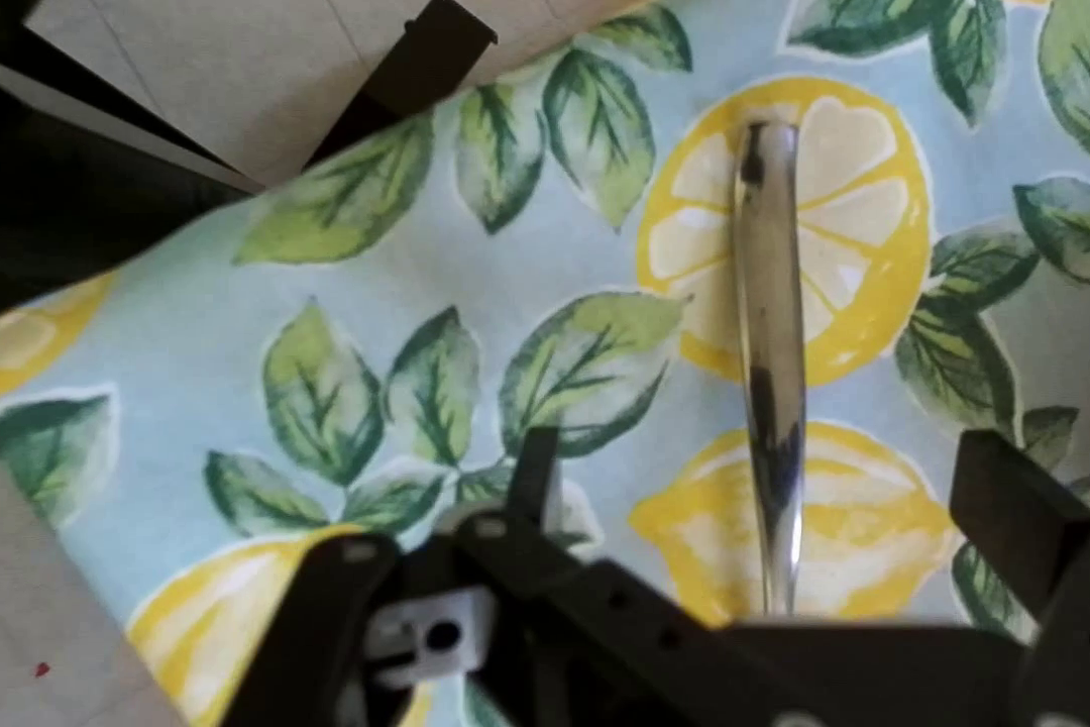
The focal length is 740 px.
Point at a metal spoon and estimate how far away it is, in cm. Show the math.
Position in the image: (766, 250)
Edge pixels: (742, 369), (803, 367)
Size in the image = √((803 − 742)² + (369 − 367)²) = 61 px
Real size ≈ 1.4 cm
Distance from the camera = focal length × real size / size in the image = 740 × 1.4 / 61 = 17.0 cm
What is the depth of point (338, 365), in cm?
17.1
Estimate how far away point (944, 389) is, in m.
0.195
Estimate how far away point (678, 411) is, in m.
0.184
